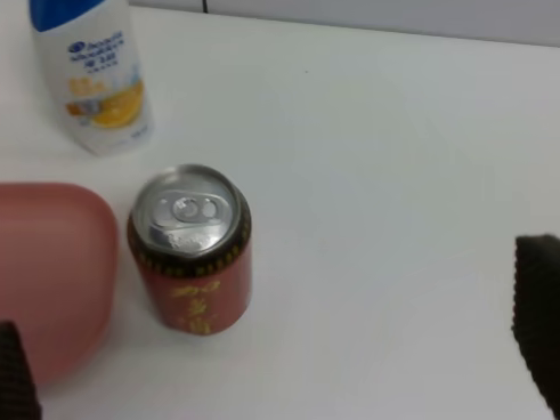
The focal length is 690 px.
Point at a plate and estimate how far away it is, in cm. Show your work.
Location: (33, 261)
Edges: (42, 184), (42, 387)
Apparent size = 387 - 184 = 203 px
Actual size: about 13.2 cm
Distance = focal length * actual size / apparent size = 690 * 13.2 / 203 = 44.9 cm
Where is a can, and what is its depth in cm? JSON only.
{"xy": [189, 250], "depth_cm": 33.3}
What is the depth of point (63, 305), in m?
0.431
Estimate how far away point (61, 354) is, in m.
0.414
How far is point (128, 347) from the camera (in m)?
0.420
